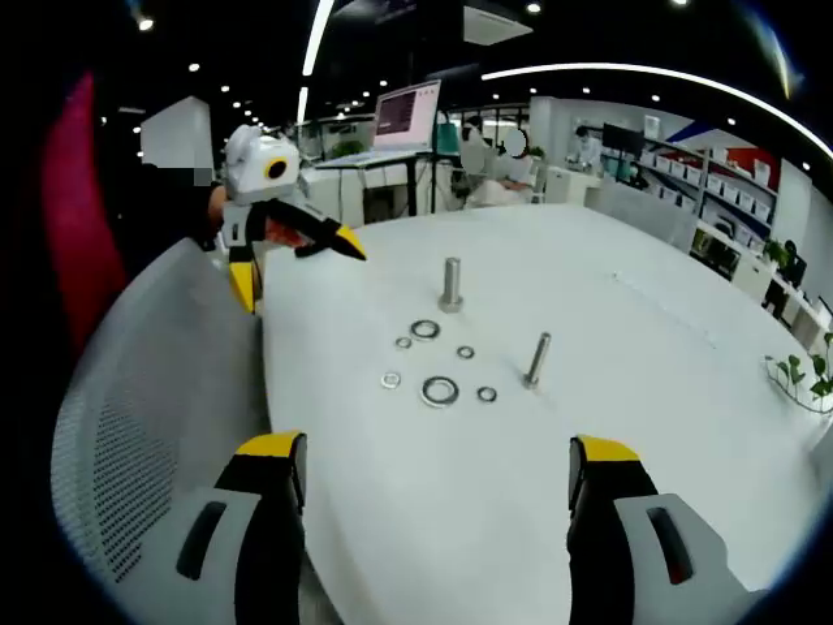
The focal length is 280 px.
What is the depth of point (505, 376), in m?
0.259
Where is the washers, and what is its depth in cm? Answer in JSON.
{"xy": [441, 388], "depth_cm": 25.0}
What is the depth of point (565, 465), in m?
0.177
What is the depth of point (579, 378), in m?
0.251
